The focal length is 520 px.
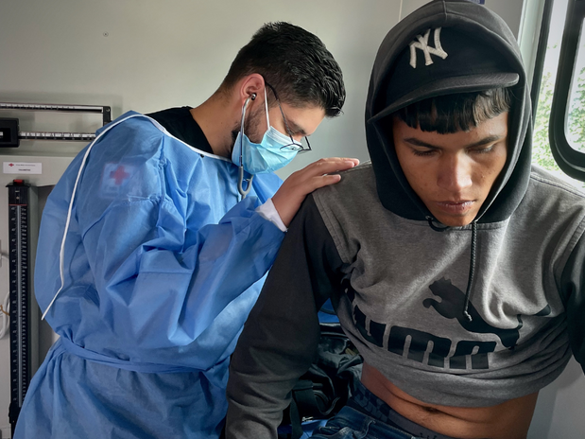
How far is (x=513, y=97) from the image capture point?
90cm

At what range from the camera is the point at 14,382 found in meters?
2.41

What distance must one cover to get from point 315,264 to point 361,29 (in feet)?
5.74

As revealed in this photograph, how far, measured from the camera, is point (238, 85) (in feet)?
5.66

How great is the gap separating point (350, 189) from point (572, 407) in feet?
2.68

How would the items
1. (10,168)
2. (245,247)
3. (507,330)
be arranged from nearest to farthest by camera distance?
(507,330) < (245,247) < (10,168)

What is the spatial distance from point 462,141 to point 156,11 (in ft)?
6.38

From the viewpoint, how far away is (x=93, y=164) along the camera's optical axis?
155cm

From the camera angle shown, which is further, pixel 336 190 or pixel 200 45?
pixel 200 45

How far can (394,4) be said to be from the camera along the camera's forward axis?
2500 millimetres

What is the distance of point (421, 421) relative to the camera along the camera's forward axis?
115 cm

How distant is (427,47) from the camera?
878 millimetres

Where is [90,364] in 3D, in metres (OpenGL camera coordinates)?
(-0.57, -0.41, -1.50)

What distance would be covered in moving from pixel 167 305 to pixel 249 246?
25 centimetres

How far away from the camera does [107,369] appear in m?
1.48

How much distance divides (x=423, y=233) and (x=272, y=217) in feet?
1.22

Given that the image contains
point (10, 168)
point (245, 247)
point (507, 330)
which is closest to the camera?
point (507, 330)

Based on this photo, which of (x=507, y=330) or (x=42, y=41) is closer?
(x=507, y=330)

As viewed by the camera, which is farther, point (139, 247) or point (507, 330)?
point (139, 247)

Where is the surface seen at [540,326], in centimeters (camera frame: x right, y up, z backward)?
(52, -22, -105)

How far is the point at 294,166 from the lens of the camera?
8.60 ft

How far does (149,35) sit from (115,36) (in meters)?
0.15

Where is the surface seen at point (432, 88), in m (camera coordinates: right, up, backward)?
(0.23, 0.22, -0.84)
